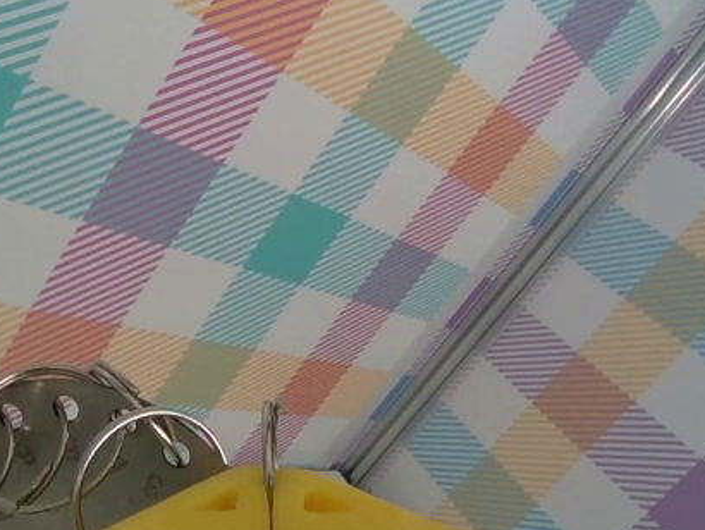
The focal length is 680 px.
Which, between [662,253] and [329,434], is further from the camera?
[329,434]

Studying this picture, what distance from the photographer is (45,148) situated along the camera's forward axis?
1.466ft

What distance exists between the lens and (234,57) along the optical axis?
1.627 ft

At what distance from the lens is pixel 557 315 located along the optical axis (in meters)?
0.92

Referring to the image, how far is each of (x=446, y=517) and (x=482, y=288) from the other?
0.32 meters

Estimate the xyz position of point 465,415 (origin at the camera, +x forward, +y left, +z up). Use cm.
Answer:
(96.3, -15.3, -20.7)

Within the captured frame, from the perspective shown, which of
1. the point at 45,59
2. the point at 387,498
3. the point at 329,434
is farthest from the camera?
the point at 387,498

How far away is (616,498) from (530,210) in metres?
0.36

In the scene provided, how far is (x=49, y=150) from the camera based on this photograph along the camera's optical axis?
449mm

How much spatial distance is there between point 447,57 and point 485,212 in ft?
0.81

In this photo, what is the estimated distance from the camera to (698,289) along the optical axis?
0.83m

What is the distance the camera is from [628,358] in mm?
859

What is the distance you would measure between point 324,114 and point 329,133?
2.1cm

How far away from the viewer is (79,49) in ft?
1.38

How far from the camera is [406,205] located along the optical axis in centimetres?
73.1

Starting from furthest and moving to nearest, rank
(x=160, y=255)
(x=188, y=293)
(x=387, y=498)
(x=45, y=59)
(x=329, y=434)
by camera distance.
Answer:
(x=387, y=498)
(x=329, y=434)
(x=188, y=293)
(x=160, y=255)
(x=45, y=59)

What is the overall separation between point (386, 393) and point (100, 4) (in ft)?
2.24

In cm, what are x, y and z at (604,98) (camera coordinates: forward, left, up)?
(83.3, -29.5, 19.7)

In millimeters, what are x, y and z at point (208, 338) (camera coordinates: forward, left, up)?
(669, 144, -73)

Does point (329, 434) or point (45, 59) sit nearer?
point (45, 59)

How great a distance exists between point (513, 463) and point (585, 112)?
0.45 m

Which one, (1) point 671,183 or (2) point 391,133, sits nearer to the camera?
(2) point 391,133

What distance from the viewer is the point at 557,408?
895 mm
